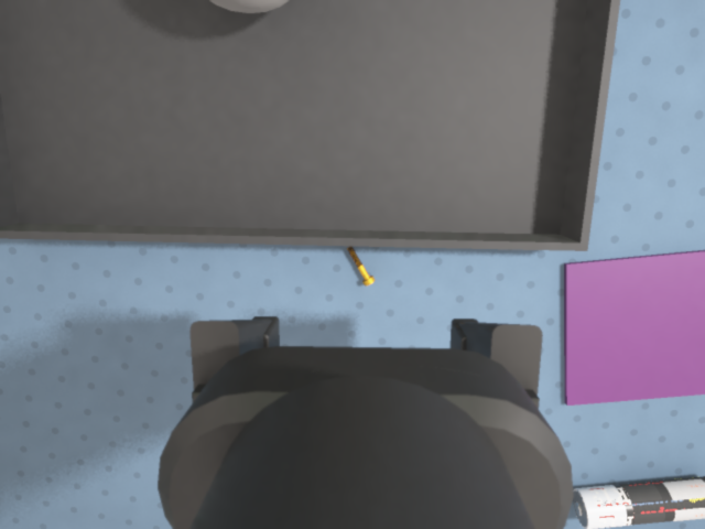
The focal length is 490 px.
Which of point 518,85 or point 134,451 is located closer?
point 518,85

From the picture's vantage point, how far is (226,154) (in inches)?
8.39

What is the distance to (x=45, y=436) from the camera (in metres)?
0.25

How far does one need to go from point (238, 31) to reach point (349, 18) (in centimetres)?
4.6

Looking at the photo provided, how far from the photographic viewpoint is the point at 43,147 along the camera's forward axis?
21.4cm

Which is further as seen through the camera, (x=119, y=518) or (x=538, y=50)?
(x=119, y=518)

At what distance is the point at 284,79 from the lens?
0.675 feet

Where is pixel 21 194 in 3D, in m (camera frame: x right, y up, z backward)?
(-0.149, 0.032, -0.219)

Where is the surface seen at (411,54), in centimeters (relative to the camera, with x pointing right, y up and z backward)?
(2.5, 8.7, -20.2)

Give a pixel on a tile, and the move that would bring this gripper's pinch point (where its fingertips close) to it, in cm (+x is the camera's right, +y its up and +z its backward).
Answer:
(635,327), offset (12.8, -0.2, -5.5)

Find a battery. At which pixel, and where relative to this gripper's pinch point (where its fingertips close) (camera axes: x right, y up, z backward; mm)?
(640, 503), offset (135, -87, -61)

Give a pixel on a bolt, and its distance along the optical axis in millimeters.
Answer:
(360,268), 222 millimeters

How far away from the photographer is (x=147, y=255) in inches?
8.95

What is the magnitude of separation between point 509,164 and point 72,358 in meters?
0.23

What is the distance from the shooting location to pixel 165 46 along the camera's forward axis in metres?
0.20

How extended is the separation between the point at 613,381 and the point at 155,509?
0.24m

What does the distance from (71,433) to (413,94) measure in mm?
237

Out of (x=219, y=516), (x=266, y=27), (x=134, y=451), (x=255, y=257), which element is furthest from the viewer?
(x=134, y=451)

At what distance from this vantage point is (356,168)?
0.21 metres

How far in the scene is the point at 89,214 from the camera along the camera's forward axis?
220 mm
